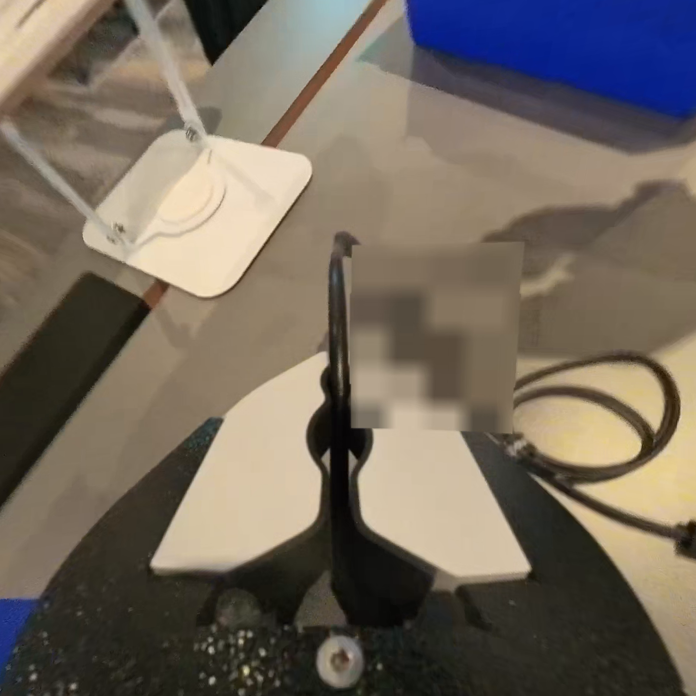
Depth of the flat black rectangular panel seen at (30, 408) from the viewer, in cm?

Around 34.4 centimeters

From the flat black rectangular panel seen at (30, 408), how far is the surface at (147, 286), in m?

Around 0.150 meters

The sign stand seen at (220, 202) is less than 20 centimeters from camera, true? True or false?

False

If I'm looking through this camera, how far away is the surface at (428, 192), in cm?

Around 34.1 centimeters

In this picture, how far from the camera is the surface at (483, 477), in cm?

Around 8.0 centimeters

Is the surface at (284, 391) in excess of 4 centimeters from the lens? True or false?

True

